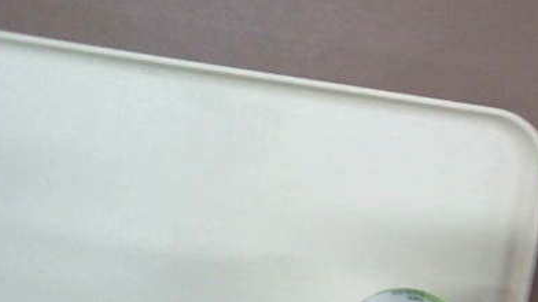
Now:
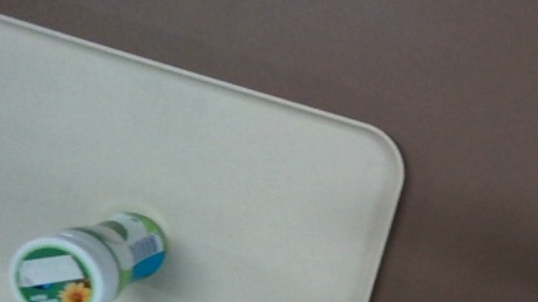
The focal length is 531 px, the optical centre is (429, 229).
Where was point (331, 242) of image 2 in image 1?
[460, 271]
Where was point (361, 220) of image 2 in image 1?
[497, 237]
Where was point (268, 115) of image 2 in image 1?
[364, 119]
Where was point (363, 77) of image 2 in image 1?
[481, 52]
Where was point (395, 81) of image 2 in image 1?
[524, 52]
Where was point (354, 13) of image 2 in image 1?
out of view
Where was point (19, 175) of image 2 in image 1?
[58, 238]
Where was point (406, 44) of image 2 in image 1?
[533, 2]
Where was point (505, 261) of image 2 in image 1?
out of view
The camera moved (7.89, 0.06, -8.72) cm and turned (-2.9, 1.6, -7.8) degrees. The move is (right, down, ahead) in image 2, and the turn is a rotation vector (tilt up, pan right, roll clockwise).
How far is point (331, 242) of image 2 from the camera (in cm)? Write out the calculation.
Match in image 1: (460, 271)
Lens distortion: small
With the camera's turn undone = (460, 271) rotated by (2.9, -1.6, 7.8) degrees = (441, 247)
Parallax in x = 441 − 331 = 110 px
Pixels from centre = 441 − 429 = 12 px
Depth = (focal length × move right − pixels from centre × move ahead) / parallax = (531 × 7.89 − 12 × (-8.72)) / 110 = (4189.59 − (-104.64)) / 110 = 4294.23 / 110 = 39.0 cm
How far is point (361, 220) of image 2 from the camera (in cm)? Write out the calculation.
Match in image 1: (497, 237)
Lens distortion: small
With the camera's turn undone = (497, 237) rotated by (2.9, -1.6, 7.8) degrees = (482, 218)
Parallax in x = 482 − 361 = 121 px
Pixels from centre = 482 − 429 = 53 px
Depth = (focal length × move right − pixels from centre × move ahead) / parallax = (531 × 7.89 − 53 × (-8.72)) / 121 = (4189.59 − (-462.16)) / 121 = 4651.75 / 121 = 38.4 cm
